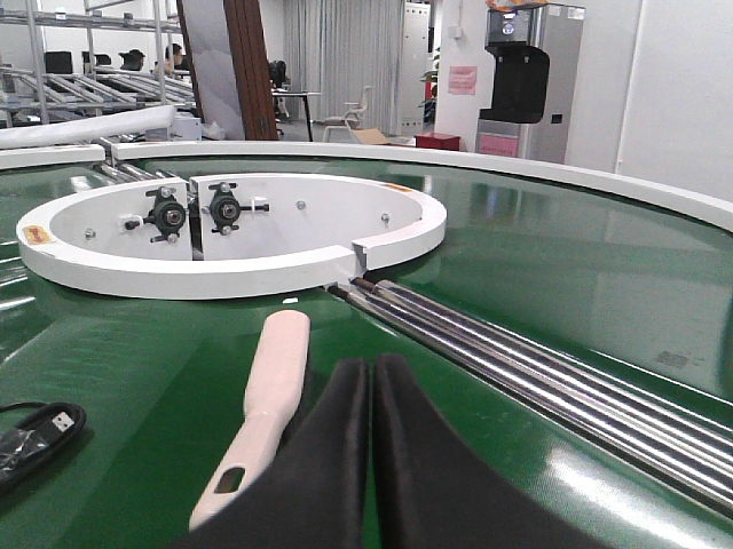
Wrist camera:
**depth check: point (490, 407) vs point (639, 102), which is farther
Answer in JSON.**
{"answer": "point (639, 102)"}

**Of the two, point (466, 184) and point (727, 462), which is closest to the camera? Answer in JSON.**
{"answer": "point (727, 462)"}

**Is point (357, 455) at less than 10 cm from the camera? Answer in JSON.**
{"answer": true}

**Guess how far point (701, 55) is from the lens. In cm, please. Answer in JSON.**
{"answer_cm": 305.5}

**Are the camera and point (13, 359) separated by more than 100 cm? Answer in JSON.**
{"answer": false}

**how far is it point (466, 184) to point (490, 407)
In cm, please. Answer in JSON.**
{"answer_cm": 95.9}

